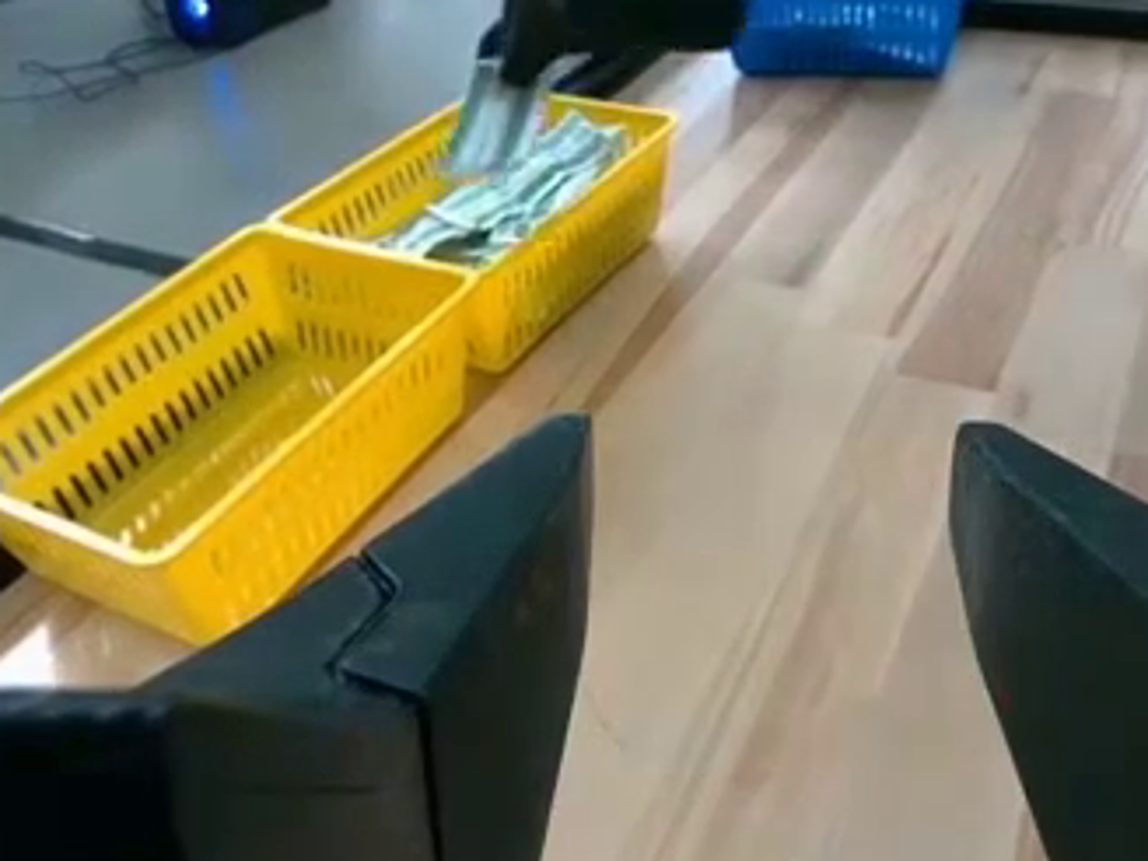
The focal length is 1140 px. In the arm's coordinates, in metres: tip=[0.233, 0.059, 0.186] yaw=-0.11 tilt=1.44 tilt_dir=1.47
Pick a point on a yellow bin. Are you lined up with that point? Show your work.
Yellow bin: at (572, 243)
Where the gripper would land if lowered vertically: below the image
Error right in the image ~ -0.065 m
Error up in the image ~ 0.335 m
Image right, in the arm's axes = (cos(yaw), sin(yaw)) = (cos(-0.11), sin(-0.11)) = (0.994, -0.110)
Image up, in the arm's axes = (-sin(yaw), cos(yaw)) = (0.110, 0.994)
Move = error right * image right + error up * image up = -0.065 * (0.994, -0.110) + 0.335 * (0.110, 0.994) = (-0.028, 0.340) m
New position = tip + move = (0.233, 0.059) + (-0.028, 0.340) = (0.205, 0.399) m
Distance to move = sqrt((-0.028)**2 + 0.340**2) = 0.341 m
Lined up (within 0.02 m)? 0.341 >= 0.02, so no
